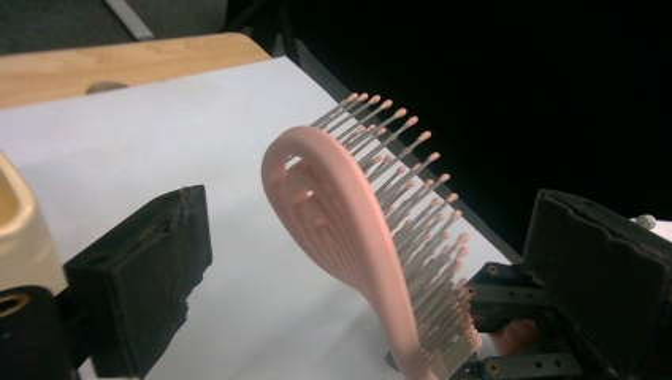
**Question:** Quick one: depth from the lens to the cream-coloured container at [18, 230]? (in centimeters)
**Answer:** The range from the camera to the cream-coloured container at [18, 230] is 15.1cm.

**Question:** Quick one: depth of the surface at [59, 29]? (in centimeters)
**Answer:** The range from the camera to the surface at [59, 29] is 121.0cm.

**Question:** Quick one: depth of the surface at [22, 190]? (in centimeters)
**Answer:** The range from the camera to the surface at [22, 190] is 15.8cm.

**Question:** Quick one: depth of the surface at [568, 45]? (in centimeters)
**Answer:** The range from the camera to the surface at [568, 45] is 75.4cm.

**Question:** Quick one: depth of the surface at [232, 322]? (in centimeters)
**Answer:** The range from the camera to the surface at [232, 322] is 26.6cm.

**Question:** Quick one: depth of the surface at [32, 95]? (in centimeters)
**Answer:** The range from the camera to the surface at [32, 95] is 33.7cm.

